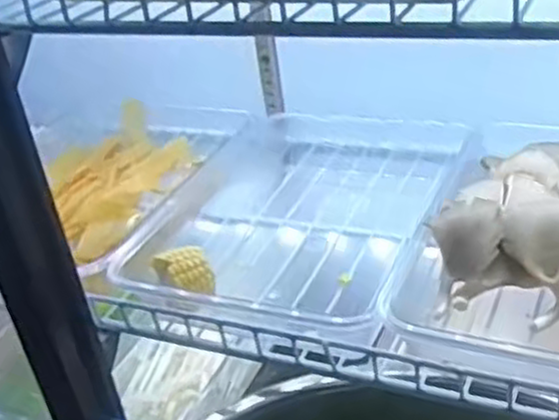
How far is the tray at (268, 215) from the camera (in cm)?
64.7
